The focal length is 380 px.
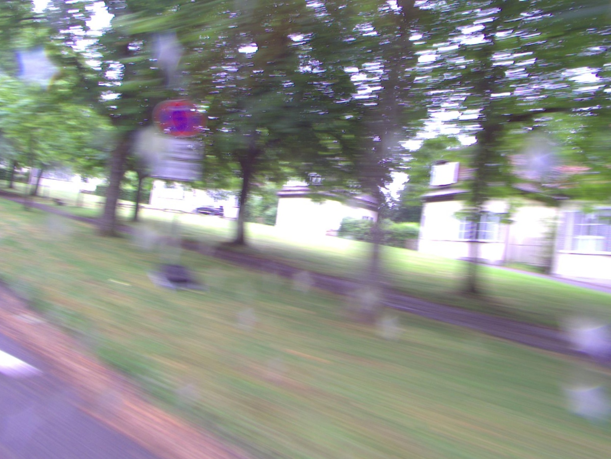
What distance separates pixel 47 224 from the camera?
1356cm

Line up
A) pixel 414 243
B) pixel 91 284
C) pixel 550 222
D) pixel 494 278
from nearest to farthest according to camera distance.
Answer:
pixel 91 284, pixel 494 278, pixel 550 222, pixel 414 243

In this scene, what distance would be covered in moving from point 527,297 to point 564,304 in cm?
88

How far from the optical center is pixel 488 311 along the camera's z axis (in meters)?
7.71

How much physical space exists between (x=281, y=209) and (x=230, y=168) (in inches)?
995

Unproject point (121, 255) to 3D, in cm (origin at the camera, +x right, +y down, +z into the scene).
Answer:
(-414, 57, 861)

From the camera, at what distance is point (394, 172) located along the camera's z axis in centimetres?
513

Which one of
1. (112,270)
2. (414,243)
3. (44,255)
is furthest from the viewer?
(414,243)

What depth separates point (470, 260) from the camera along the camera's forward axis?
29.9 ft

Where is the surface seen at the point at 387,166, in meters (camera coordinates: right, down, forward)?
(1.11, -0.81, 5.05)

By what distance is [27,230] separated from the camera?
11.1 m

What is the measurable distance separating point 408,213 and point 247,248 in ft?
173

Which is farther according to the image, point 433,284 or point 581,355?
point 433,284

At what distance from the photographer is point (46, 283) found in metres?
6.12

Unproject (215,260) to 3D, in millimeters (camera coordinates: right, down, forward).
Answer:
(-2304, 762, 9704)

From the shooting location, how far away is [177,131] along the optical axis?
6525 mm

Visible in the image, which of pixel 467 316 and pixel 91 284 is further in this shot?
pixel 467 316

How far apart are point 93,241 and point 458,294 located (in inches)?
375

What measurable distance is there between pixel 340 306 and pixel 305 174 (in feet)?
36.5

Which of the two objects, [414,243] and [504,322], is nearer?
[504,322]

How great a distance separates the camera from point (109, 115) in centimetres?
1004

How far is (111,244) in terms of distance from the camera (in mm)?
10126

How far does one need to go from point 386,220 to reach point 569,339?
380 centimetres
